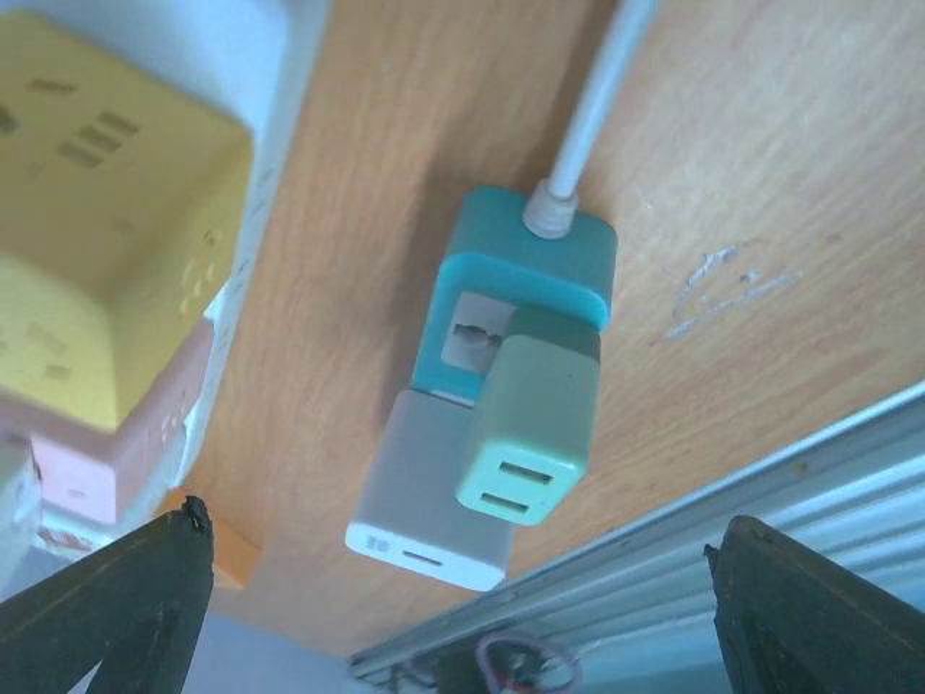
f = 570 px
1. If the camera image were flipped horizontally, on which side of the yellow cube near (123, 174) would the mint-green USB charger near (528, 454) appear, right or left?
Left.
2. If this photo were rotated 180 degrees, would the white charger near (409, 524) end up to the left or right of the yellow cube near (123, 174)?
Left.
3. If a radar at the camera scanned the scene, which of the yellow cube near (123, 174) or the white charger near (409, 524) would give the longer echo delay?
The white charger.
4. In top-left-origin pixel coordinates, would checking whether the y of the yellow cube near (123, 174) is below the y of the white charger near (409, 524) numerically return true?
Yes.
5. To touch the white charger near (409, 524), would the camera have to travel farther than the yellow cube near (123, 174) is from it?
Yes.
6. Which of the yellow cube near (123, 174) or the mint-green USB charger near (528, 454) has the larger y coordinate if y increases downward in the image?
The mint-green USB charger.
